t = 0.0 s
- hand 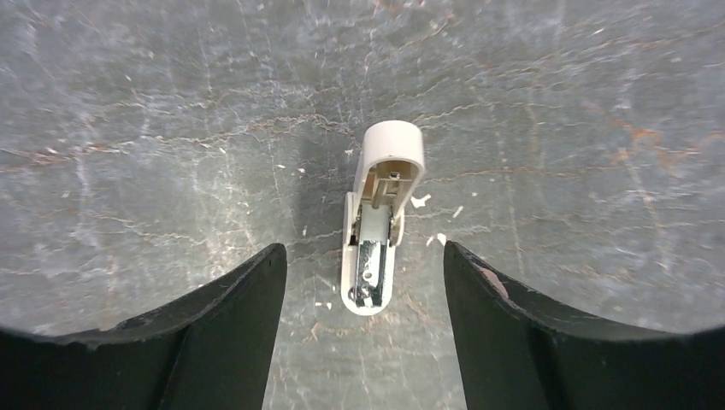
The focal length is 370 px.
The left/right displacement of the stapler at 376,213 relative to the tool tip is 0.6 centimetres to the right.
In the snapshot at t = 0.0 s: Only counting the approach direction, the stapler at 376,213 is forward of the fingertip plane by 3.0 centimetres.
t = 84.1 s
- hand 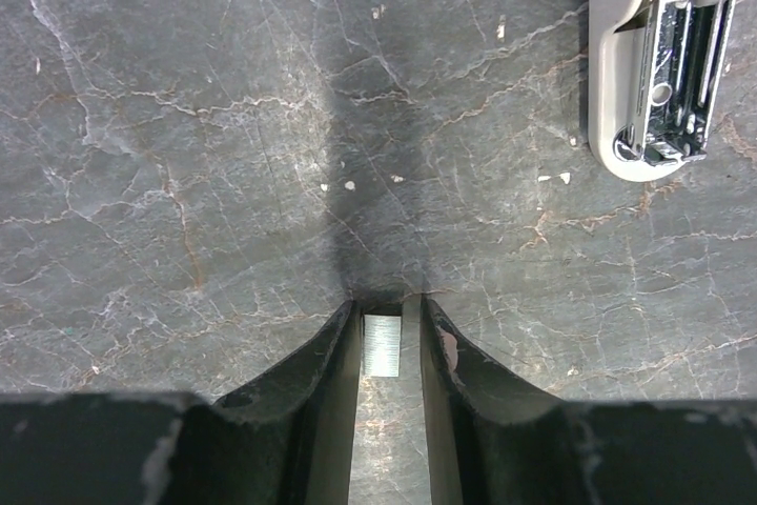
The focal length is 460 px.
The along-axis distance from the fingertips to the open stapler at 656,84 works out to 1.1 centimetres.
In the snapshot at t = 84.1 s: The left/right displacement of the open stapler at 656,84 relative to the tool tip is 6.0 centimetres to the right.
